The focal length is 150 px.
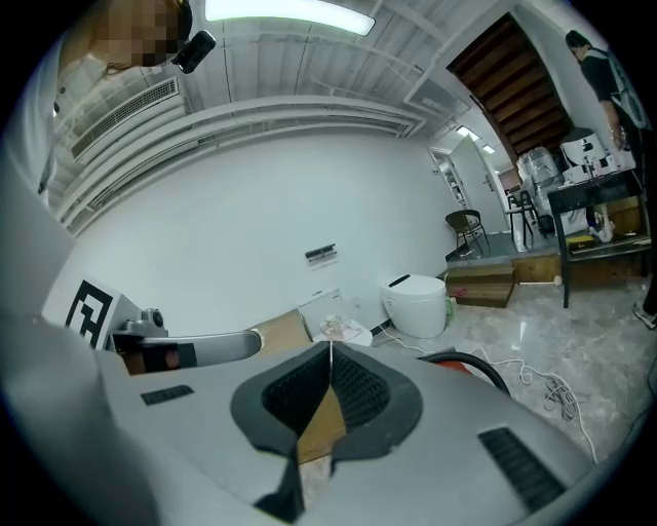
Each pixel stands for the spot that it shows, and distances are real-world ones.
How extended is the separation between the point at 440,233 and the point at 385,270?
4.217 ft

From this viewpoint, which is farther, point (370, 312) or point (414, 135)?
point (414, 135)

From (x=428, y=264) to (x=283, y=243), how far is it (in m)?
1.873

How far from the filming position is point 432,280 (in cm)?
124.3

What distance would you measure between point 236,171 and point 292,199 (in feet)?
2.261

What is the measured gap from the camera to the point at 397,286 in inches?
55.51

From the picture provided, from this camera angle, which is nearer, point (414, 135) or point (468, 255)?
point (468, 255)

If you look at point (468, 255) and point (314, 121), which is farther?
point (468, 255)

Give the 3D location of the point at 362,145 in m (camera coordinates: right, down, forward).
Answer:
(0.449, -1.670, 1.834)

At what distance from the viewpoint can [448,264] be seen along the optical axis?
6.692 feet

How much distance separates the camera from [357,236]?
5.394ft

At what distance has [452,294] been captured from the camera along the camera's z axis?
1.483m

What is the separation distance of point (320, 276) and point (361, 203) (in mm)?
963

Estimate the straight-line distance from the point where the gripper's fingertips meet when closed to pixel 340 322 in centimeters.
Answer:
94.4

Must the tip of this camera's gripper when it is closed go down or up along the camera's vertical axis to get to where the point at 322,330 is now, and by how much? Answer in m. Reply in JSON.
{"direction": "down", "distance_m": 0.361}

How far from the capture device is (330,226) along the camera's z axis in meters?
1.562

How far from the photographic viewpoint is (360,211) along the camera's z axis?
169.1cm

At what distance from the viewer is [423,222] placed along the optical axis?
1.992 m

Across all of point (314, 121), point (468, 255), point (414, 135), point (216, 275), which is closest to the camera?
point (216, 275)

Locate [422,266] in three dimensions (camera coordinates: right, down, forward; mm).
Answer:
(1222, 24, 1896)

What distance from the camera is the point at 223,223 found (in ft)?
4.133

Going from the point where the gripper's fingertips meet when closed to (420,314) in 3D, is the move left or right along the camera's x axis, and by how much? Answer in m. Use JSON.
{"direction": "right", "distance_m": 0.753}

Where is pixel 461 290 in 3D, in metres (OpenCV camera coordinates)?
(1.497, 0.292, 1.460)

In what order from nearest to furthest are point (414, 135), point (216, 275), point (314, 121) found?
point (216, 275) < point (314, 121) < point (414, 135)

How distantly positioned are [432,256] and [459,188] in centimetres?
253.2

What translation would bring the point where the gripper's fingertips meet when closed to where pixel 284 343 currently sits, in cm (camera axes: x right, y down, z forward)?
(-22.0, 33.8, 59.9)

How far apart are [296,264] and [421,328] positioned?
1271 millimetres
